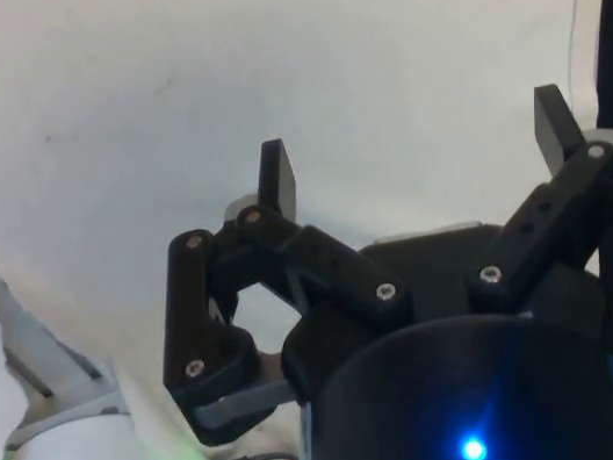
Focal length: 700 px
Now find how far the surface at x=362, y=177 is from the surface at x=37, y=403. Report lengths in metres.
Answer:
About 0.308 m.
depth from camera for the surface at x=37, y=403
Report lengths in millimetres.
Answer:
About 556 mm.
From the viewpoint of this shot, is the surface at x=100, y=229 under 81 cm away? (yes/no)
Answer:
Yes.
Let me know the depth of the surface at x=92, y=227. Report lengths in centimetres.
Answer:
About 45.9 cm.
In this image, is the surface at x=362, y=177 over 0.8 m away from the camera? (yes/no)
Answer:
No.
